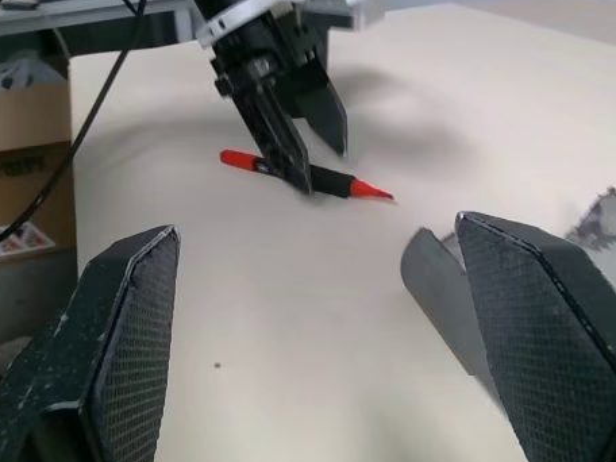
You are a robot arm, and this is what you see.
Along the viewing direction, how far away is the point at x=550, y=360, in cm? 7.5 centimetres
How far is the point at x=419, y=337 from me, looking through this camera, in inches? 9.6 inches
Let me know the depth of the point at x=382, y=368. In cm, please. 23.1 centimetres
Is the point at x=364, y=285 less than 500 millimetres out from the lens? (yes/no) yes
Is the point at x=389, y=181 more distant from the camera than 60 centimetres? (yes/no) no
